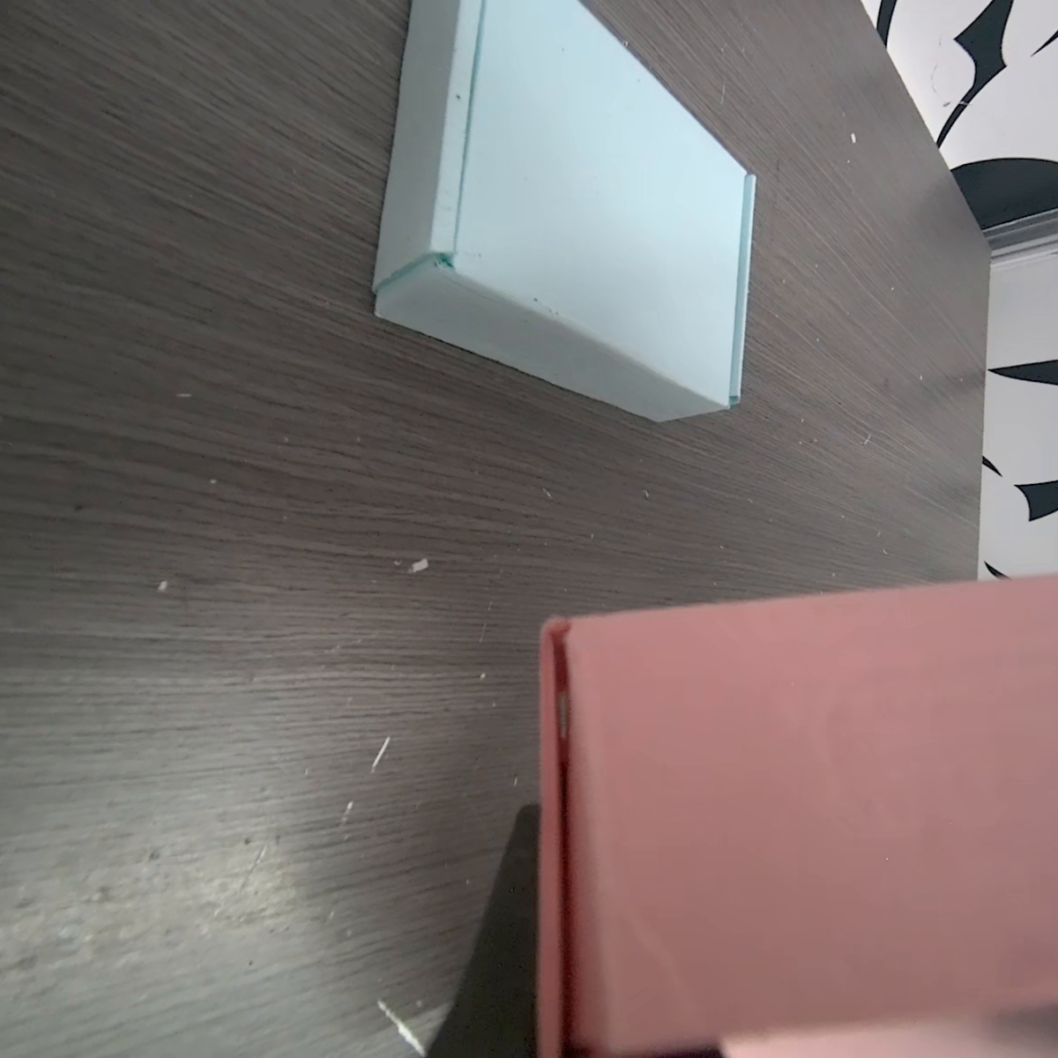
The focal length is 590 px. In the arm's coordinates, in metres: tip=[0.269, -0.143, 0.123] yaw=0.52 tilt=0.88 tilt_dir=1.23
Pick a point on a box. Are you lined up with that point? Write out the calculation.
Box: pixel (564, 226)
Where the gripper would land if lowered straight down: (304, 705)
Error right in the picture: about 0.060 m
Error up in the picture: about 0.139 m
Picture right, in the arm's axes = (cos(yaw), sin(yaw)) = (cos(0.52), sin(0.52)) = (0.868, 0.497)
Picture up, in the arm's axes = (-sin(yaw), cos(yaw)) = (-0.497, 0.868)
Move = error right * picture right + error up * picture up = 0.060 * (0.868, 0.497) + 0.139 * (-0.497, 0.868) = (-0.017, 0.150) m
Target = tip + move = (0.269, -0.143) + (-0.017, 0.150) = (0.252, 0.007) m
Distance to move = sqrt((-0.017)^2 + 0.150^2) = 0.151 m
Lined up (within 0.02 m)? 0.151 >= 0.02, so no
